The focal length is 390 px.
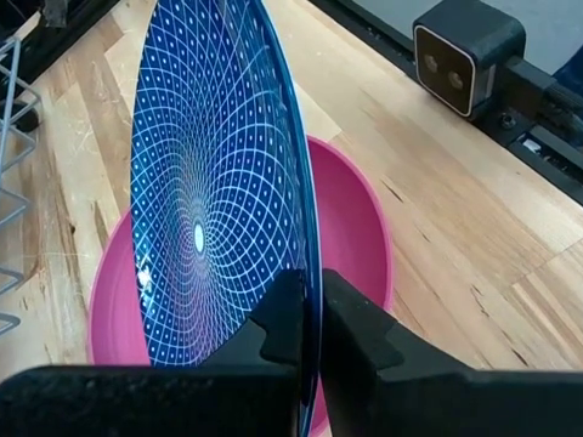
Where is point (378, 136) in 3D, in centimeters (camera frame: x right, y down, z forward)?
(5.3, -5.1, 24.8)

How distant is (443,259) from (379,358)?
15.5cm

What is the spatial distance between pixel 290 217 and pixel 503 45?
13.9 cm

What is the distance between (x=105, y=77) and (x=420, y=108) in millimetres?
344

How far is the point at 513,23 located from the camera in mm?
183

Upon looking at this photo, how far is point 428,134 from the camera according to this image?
0.771 ft

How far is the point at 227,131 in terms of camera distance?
148 millimetres

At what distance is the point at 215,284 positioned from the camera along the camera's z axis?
164mm

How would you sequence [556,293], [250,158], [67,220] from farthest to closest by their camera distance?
[67,220], [556,293], [250,158]

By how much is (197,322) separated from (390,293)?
8.8cm

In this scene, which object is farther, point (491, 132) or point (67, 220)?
point (67, 220)

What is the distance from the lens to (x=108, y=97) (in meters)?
0.396

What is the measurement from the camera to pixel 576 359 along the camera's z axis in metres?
0.168

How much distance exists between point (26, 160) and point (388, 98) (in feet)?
1.291

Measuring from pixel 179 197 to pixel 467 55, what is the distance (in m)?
0.150

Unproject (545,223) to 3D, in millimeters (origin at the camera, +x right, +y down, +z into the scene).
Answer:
(118, 3, 192)

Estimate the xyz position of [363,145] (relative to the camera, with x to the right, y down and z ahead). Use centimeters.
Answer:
(4.4, -4.6, 24.9)

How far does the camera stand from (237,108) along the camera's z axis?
0.140m

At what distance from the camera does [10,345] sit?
30.2cm

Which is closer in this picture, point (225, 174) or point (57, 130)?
point (225, 174)

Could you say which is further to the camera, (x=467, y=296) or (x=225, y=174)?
(x=467, y=296)

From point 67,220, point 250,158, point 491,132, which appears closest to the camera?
point 250,158

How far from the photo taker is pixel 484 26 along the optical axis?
18.7cm
